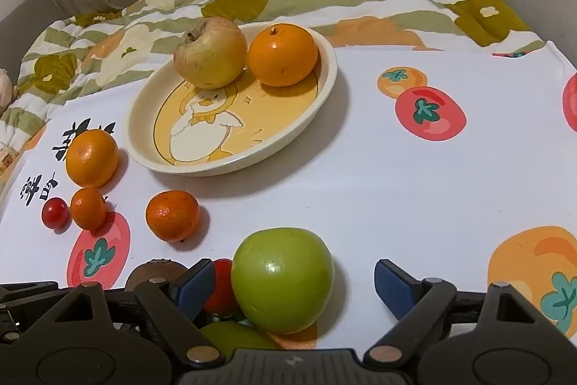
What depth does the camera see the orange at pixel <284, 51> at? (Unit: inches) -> 9
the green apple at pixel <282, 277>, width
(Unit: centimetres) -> 5
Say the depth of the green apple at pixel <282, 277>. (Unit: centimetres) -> 14
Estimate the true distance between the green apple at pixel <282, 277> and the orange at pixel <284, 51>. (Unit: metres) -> 0.18
